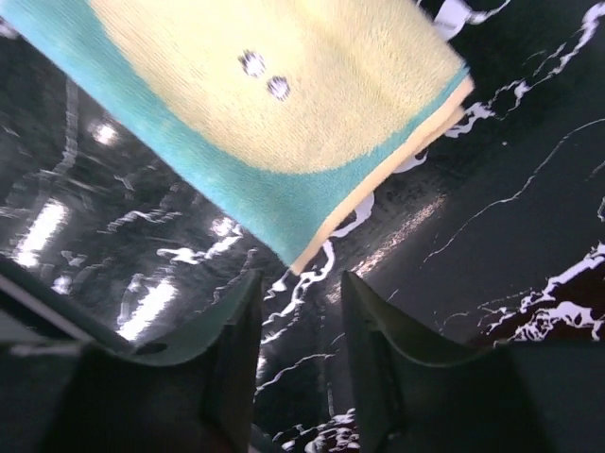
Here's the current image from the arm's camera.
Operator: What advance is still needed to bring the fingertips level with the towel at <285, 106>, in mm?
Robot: 61 millimetres.
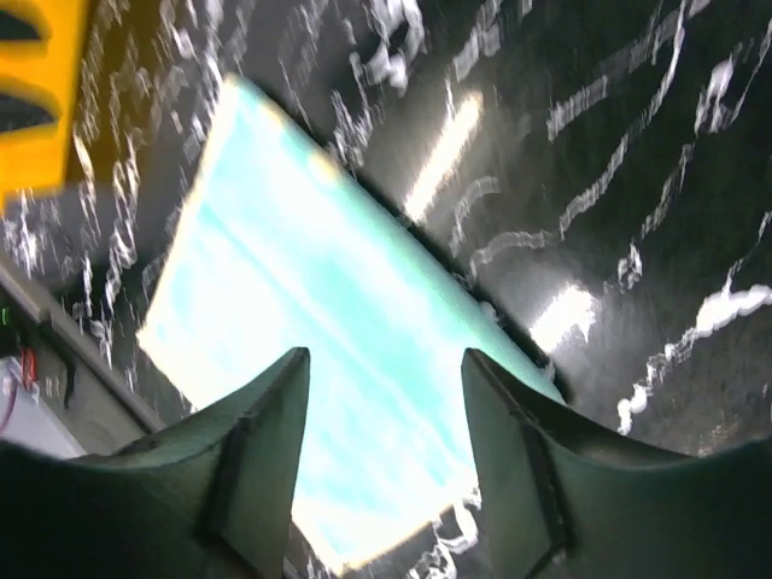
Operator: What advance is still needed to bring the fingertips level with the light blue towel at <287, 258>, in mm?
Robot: 116 millimetres.
